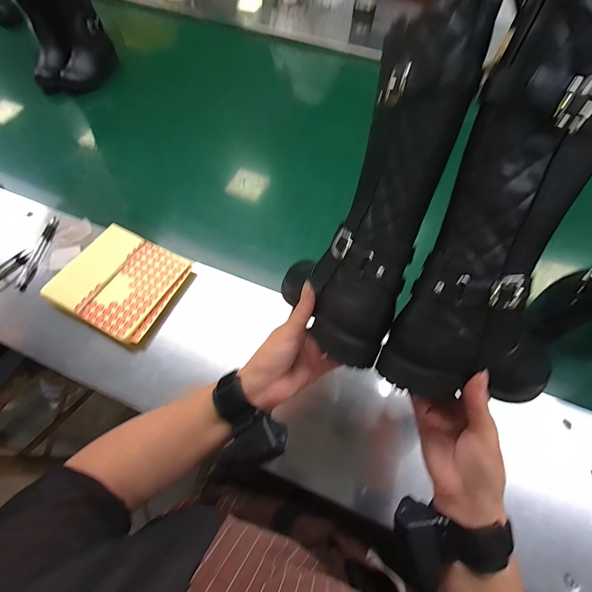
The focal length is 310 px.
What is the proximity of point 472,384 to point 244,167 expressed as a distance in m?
1.32

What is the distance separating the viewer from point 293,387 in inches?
13.07

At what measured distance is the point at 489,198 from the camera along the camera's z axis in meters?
0.23

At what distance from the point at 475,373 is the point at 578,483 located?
1.038 feet

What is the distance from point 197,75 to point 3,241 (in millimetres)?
851

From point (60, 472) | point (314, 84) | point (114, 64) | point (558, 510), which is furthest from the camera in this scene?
point (314, 84)

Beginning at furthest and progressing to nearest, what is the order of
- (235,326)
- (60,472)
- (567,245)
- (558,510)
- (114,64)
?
(567,245) → (114,64) → (235,326) → (558,510) → (60,472)

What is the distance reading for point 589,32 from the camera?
0.18m

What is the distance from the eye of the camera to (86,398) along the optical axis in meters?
0.95

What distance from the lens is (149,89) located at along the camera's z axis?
1004 mm

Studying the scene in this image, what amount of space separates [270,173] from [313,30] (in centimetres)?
54.1

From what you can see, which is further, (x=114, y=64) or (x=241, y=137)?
(x=241, y=137)

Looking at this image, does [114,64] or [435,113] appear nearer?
[435,113]

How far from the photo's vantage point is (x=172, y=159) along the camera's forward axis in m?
1.22

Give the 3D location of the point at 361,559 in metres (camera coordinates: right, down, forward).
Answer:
(0.082, 0.334, 0.396)

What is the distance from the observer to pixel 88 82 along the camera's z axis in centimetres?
86.0

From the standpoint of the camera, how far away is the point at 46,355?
0.50 m

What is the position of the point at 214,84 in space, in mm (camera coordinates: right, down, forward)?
(-292, -760, 1122)

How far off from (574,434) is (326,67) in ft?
4.54

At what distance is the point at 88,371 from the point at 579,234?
147.8 cm

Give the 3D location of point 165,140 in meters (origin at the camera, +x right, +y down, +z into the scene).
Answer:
(-0.483, -0.576, 1.156)

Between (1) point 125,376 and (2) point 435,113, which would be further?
(1) point 125,376

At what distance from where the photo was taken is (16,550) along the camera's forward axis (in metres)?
0.23
